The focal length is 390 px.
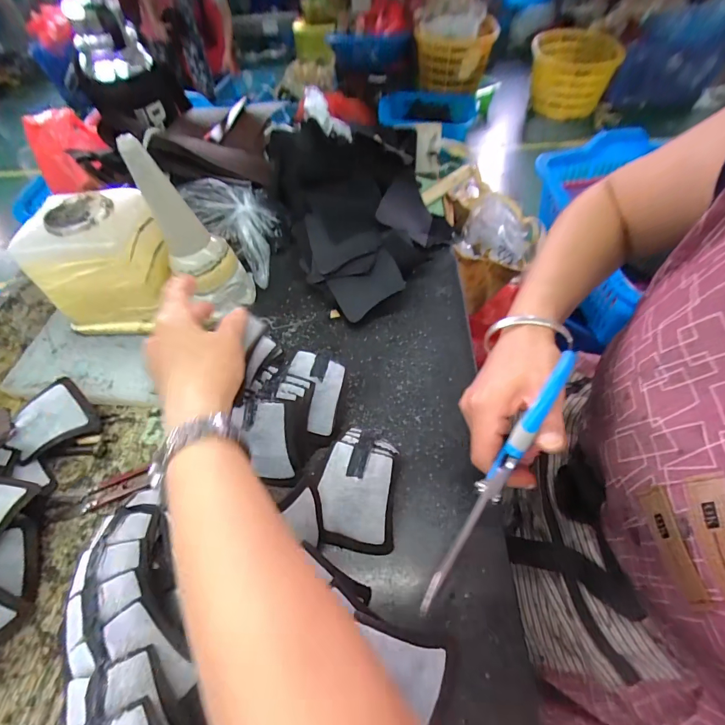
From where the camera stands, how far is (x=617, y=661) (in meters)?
0.314

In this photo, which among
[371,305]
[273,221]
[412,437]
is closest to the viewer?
[412,437]

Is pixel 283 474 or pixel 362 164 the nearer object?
pixel 283 474

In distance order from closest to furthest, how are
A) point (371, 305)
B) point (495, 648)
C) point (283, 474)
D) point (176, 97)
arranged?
point (495, 648) → point (283, 474) → point (371, 305) → point (176, 97)

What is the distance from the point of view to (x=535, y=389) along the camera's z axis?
9.89 inches

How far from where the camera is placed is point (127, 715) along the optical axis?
22.2 centimetres

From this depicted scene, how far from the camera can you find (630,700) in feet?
1.003

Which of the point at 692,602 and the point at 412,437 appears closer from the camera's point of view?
the point at 692,602

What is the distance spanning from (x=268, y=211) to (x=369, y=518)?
0.414m

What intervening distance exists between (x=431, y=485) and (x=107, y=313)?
398 millimetres

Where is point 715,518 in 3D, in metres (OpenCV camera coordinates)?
(0.170, 0.075, 0.187)

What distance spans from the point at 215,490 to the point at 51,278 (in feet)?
1.145

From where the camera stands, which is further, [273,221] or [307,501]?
[273,221]

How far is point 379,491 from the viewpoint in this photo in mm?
300

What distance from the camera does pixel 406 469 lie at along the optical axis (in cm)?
34.9

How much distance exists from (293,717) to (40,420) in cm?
40.5

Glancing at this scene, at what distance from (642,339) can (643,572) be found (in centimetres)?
14.4

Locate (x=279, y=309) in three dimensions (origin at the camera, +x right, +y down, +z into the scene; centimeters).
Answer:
(-10.1, -6.4, 47.4)

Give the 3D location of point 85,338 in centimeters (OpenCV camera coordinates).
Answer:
(-32.9, -2.8, 46.4)

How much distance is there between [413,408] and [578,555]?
18.6cm

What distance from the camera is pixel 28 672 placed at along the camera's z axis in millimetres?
300

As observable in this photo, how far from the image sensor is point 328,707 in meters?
0.134

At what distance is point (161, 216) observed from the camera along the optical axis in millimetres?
392
